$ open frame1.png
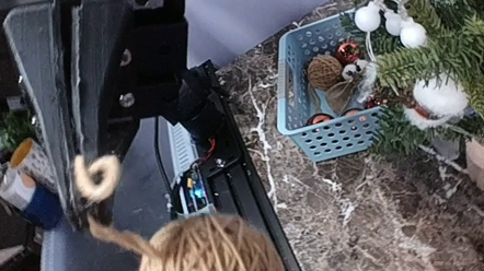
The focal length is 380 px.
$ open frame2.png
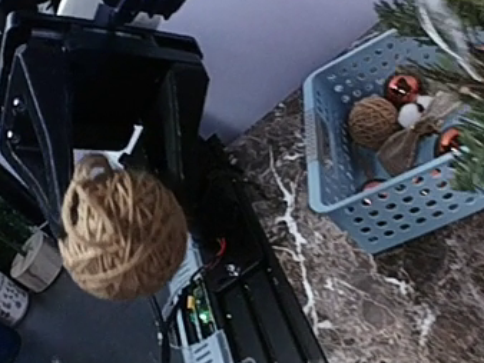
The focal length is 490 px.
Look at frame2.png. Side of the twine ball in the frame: left.
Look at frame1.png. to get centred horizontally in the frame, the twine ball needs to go left.
